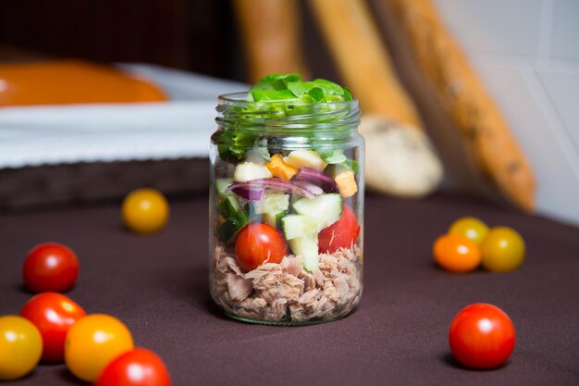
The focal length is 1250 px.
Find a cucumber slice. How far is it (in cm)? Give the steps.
Pixel: (321, 209)
Edges: (293, 207), (341, 209)
Size in pixels = sqrt((341 - 293)^2 + (209 - 207)^2) = 48 px
Actual size: about 2.3 cm
Distance = focal length * actual size / size in pixels = 1250 * 2.3 / 48 = 59.9 cm
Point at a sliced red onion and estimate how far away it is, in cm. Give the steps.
Pixel: (274, 184)
Edges: (226, 189), (320, 188)
Size in pixels = sqrt((320 - 226)^2 + (189 - 188)^2) = 94 px
Actual size: about 4.5 cm
Distance = focal length * actual size / size in pixels = 1250 * 4.5 / 94 = 59.8 cm
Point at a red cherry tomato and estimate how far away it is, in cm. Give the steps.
Pixel: (53, 321)
Edges: (50, 292), (56, 361)
Size in pixels = sqrt((56 - 50)^2 + (361 - 292)^2) = 69 px
Actual size: about 3.2 cm
Distance = focal length * actual size / size in pixels = 1250 * 3.2 / 69 = 58.0 cm
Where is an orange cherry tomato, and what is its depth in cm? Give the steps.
Pixel: (95, 344)
Edges: (68, 368), (121, 322)
Size in pixels = sqrt((121 - 68)^2 + (368 - 322)^2) = 70 px
Actual size: about 3.1 cm
Distance = focal length * actual size / size in pixels = 1250 * 3.1 / 70 = 55.4 cm
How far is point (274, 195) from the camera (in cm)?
60.2
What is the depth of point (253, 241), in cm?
60.0
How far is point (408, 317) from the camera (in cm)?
65.0
